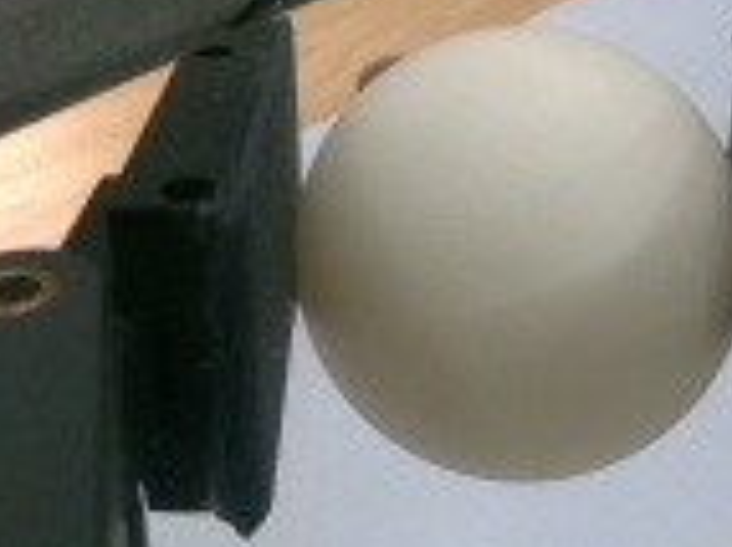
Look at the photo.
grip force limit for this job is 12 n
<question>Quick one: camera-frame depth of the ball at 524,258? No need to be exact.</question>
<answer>I'd say 10 centimetres.</answer>
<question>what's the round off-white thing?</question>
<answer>a ball</answer>
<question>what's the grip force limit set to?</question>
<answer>12 n</answer>
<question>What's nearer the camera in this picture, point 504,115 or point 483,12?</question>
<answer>Should be point 504,115.</answer>
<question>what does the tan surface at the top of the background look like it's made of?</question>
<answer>wood</answer>
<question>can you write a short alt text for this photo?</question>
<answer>a pale ball beside a black gripper finger, with a wooden surface behind.</answer>
